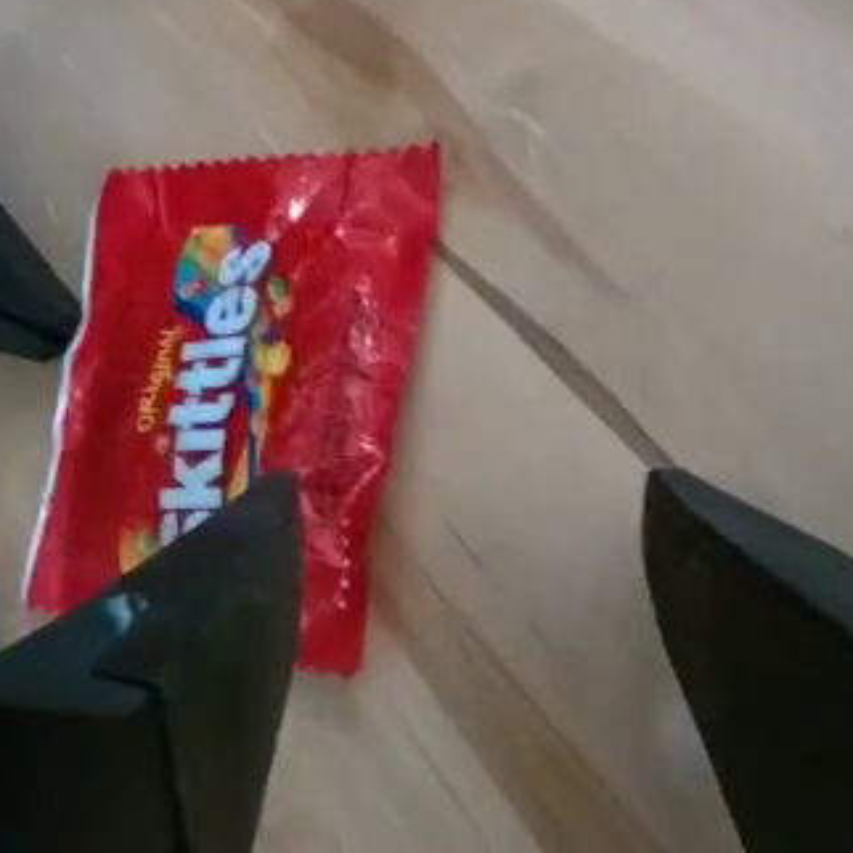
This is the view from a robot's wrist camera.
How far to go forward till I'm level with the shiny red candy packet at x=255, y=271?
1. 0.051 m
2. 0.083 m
1
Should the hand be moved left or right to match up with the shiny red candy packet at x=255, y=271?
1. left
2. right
1
